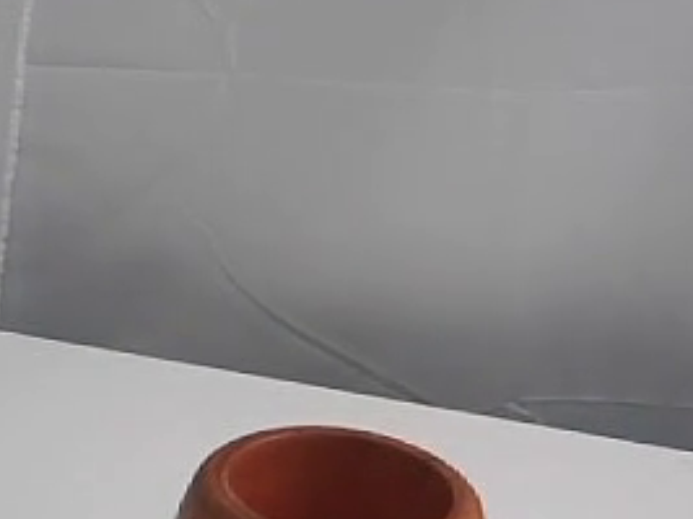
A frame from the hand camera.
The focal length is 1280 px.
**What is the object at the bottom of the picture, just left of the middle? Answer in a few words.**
A round, reddish-brown, open-topped container

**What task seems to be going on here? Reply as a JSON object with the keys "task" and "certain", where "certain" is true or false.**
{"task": "possibly approaching or viewing an object on a table, but no clear action is visible", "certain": false}

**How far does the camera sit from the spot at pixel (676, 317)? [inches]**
31.1

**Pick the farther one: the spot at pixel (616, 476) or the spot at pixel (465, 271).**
spot at pixel (465, 271)

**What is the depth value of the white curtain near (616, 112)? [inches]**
29.9

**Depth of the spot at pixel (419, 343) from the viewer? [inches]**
32.3

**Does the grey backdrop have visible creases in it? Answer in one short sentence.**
Yes, the grey backdrop has visible creases.

